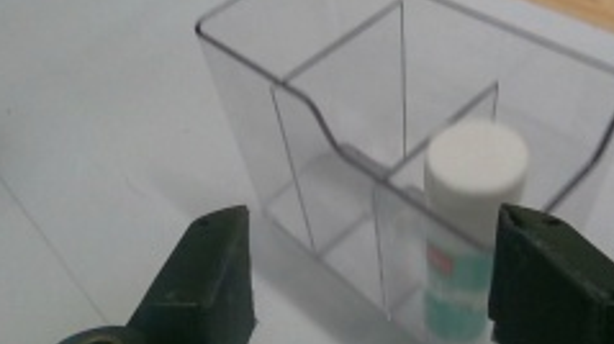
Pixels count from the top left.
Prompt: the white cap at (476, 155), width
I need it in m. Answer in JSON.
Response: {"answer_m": 0.025}

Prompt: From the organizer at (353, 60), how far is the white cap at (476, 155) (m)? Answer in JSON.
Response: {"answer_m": 0.072}

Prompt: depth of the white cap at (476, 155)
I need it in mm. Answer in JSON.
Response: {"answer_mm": 143}

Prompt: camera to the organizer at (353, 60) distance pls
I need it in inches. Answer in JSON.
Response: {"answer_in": 7.7}

